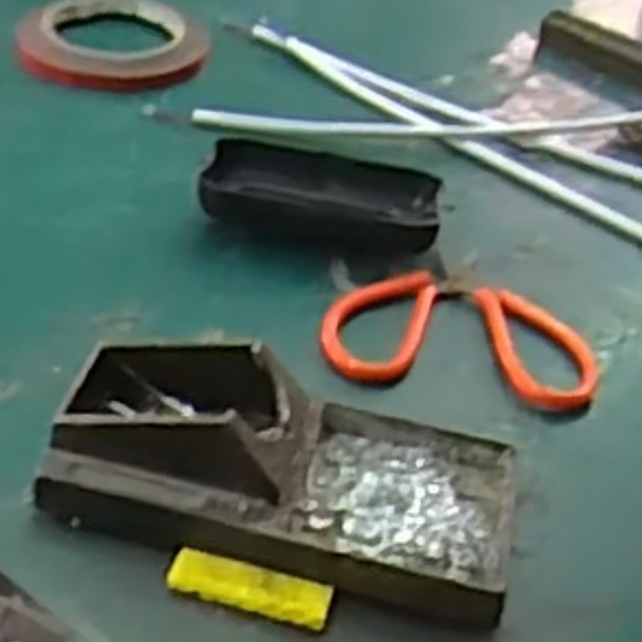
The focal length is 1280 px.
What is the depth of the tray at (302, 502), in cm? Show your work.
Edge pixels: (59, 408), (510, 528)
True span ≈ 16.0 cm
Apparent span = √((510 - 59)² + (528 - 408)²) = 467 px
Depth = focal length · true span / apparent span = 1280 · 16.0 / 467 = 43.9 cm
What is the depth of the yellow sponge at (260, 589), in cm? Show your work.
Edge pixels: (168, 567), (329, 612)
True span ≈ 5.4 cm
Apparent span = √((329 - 168)² + (612 - 567)²) = 167 px
Depth = focal length · true span / apparent span = 1280 · 5.4 / 167 = 41.4 cm
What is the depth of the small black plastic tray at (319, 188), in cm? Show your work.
Edge pixels: (199, 175), (439, 220)
True span ≈ 11.5 cm
Apparent span = √((439 - 199)² + (220 - 175)²) = 244 px
Depth = focal length · true span / apparent span = 1280 · 11.5 / 244 = 60.3 cm
